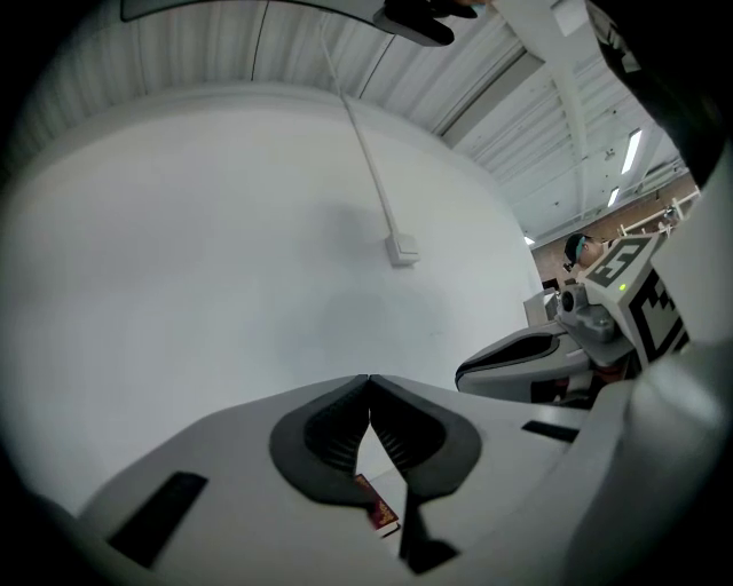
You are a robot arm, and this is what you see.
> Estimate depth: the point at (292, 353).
The depth is 313 mm.
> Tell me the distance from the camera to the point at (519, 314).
I'd estimate 837 mm.
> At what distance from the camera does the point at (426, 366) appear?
Depth: 442 mm.
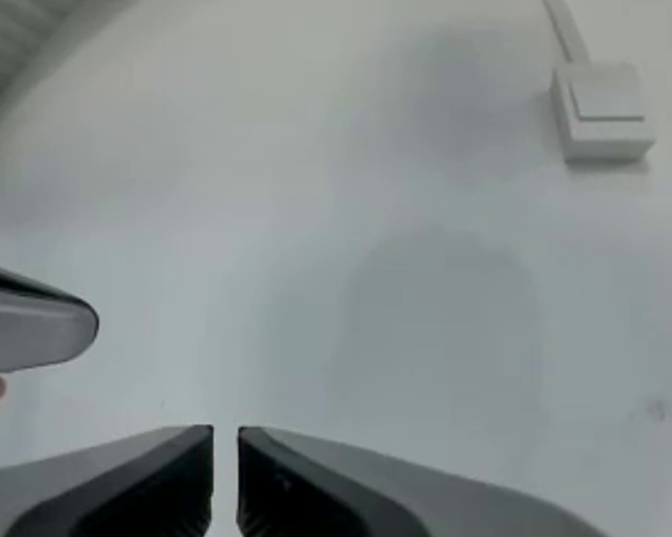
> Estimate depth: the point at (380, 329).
The depth is 352 mm.
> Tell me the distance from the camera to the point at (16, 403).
I'd estimate 602 mm.
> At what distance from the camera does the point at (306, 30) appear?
Depth: 459 mm.
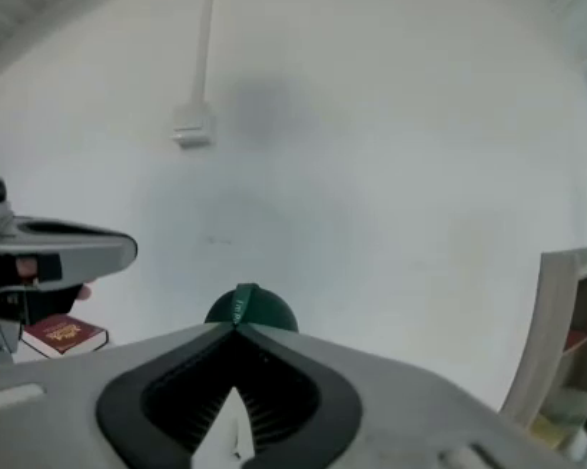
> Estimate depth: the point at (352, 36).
The depth is 429 mm.
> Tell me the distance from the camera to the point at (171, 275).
I'd estimate 428 mm.
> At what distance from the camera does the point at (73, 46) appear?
Depth: 364 mm.
